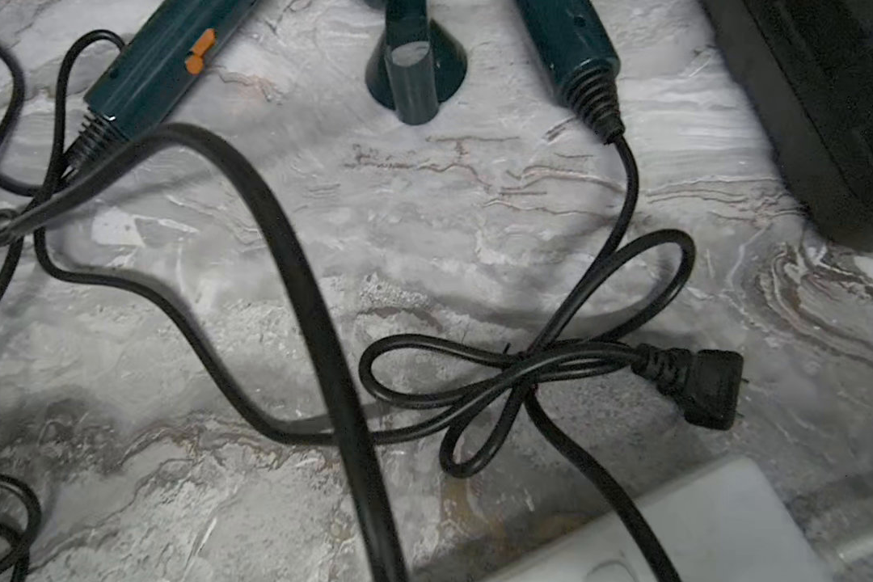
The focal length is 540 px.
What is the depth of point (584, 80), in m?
0.247
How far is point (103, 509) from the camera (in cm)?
23.3
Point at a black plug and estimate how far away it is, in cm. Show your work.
Pixel: (695, 378)
Opposite edges: (683, 415), (688, 350)
Apparent size = √((688 − 683)² + (415 − 350)²) = 65 px
Physical size ≈ 2.5 cm
Distance = focal length × physical size / apparent size = 540 × 2.5 / 65 = 20.8 cm
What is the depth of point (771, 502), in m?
0.173
